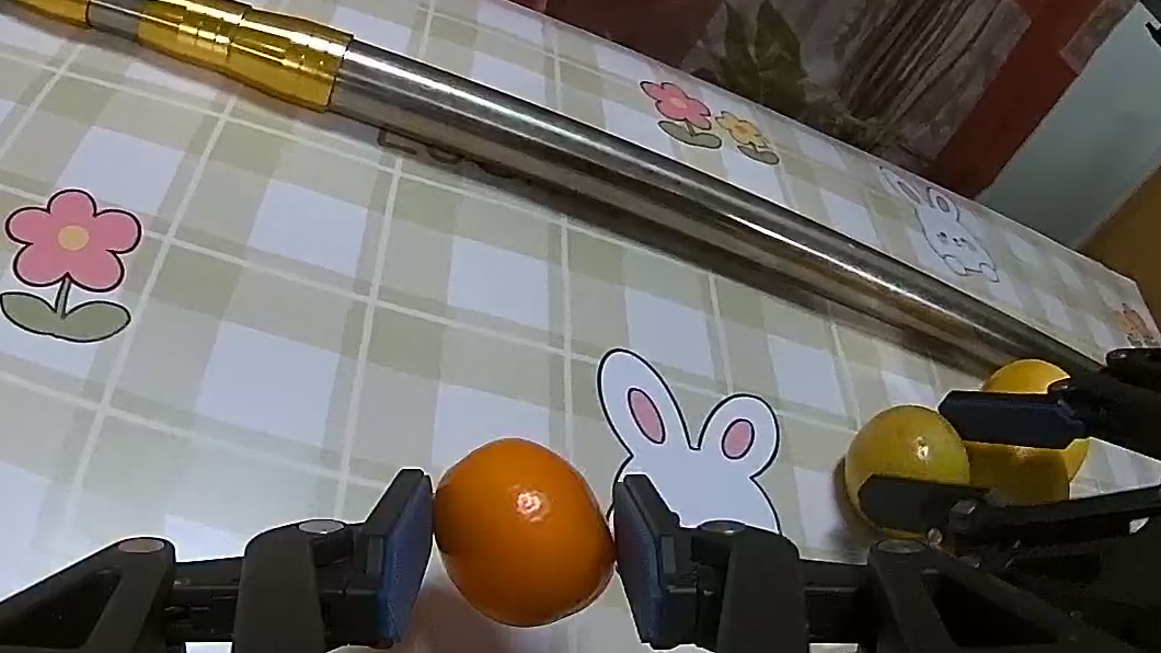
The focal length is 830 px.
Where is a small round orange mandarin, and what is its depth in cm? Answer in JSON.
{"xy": [519, 526], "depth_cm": 14.4}
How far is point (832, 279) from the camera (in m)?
0.340
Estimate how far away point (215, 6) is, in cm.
27.6
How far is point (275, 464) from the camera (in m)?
0.206
